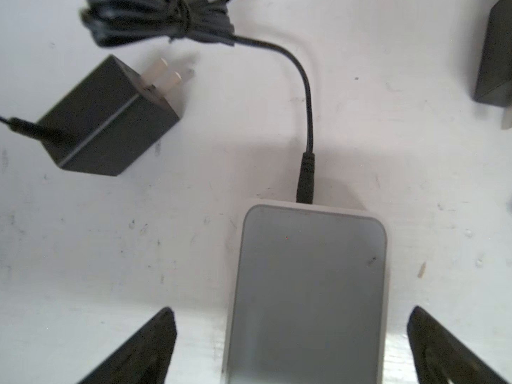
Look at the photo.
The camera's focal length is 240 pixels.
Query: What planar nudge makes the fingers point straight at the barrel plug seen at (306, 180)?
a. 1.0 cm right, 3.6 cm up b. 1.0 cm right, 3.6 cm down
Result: a. 1.0 cm right, 3.6 cm up
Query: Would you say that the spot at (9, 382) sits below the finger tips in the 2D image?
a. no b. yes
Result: b. yes
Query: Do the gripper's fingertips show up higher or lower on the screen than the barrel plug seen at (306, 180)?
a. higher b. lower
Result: b. lower
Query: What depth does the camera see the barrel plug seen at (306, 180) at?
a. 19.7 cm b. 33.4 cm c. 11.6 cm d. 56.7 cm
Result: c. 11.6 cm
